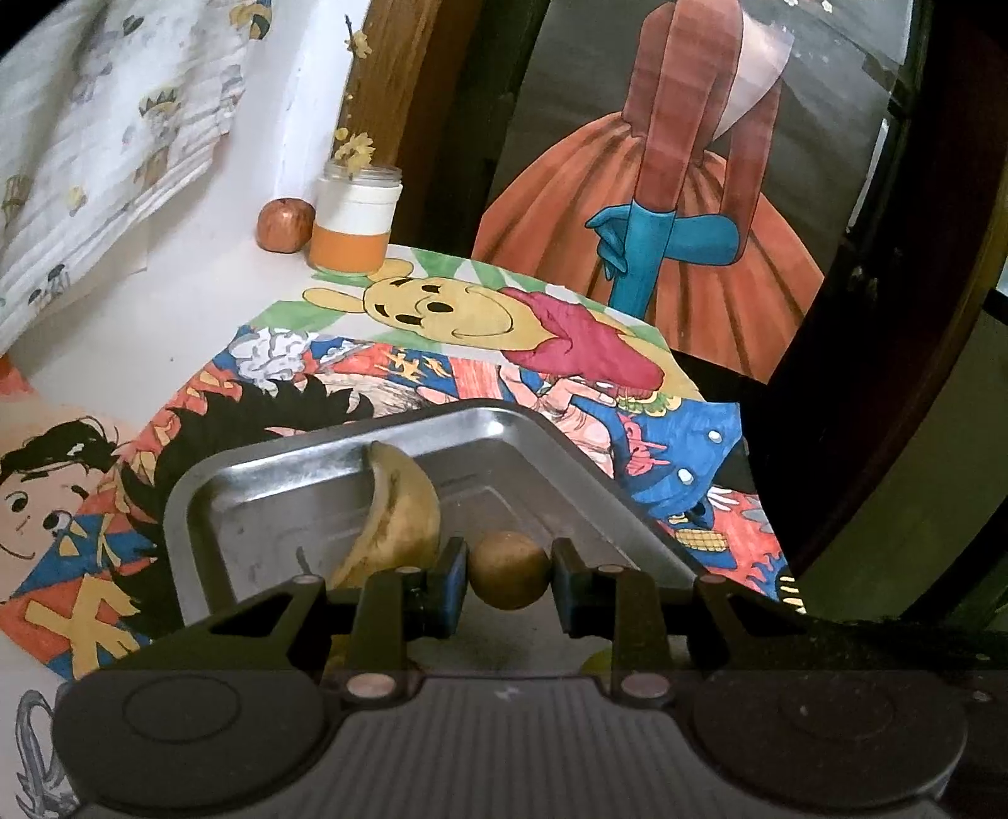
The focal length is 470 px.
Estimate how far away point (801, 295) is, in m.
0.69
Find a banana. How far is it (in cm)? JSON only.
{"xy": [404, 511], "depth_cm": 17.0}
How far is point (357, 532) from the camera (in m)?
0.19
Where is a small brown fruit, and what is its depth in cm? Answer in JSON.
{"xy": [508, 569], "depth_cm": 13.5}
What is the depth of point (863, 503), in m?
0.64
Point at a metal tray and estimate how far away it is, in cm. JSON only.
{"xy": [252, 498], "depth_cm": 18.4}
